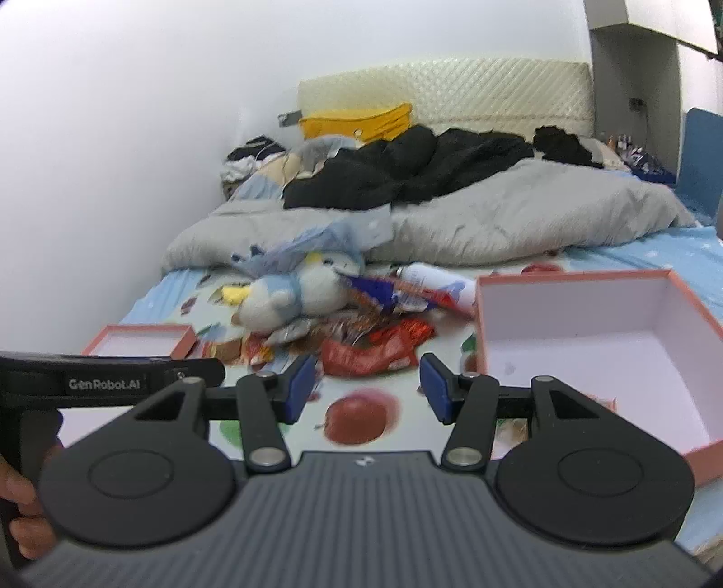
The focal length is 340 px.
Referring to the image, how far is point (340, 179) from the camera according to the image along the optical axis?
871 millimetres

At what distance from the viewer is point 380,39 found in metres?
1.644

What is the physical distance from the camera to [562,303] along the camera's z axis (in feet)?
1.422

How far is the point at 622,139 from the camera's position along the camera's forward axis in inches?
60.20

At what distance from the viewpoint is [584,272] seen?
1.329ft

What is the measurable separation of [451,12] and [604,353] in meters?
1.992

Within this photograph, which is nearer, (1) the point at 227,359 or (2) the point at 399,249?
(1) the point at 227,359

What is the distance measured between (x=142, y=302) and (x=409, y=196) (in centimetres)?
77.5

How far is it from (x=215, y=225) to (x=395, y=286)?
641 millimetres

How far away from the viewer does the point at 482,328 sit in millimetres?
350

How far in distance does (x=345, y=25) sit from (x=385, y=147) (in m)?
1.280

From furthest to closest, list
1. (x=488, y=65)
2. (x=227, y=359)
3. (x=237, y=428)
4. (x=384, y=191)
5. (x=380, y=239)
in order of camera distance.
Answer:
(x=488, y=65)
(x=384, y=191)
(x=380, y=239)
(x=227, y=359)
(x=237, y=428)

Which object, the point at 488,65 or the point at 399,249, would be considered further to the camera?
the point at 488,65

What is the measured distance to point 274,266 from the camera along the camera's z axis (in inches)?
23.48

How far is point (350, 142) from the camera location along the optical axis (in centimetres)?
152.0

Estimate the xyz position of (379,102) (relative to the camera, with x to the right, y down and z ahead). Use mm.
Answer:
(68, -1035, 1771)

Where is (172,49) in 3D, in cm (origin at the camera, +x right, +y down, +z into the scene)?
(-103.8, -122.6, 124.4)

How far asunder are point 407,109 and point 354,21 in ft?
2.332

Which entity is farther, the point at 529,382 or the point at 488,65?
the point at 488,65

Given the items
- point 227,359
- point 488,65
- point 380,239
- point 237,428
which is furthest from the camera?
point 488,65

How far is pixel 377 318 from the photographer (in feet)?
1.776

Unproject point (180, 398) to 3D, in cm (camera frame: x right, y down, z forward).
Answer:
(-5.1, 3.2, 7.7)

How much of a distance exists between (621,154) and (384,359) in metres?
2.061
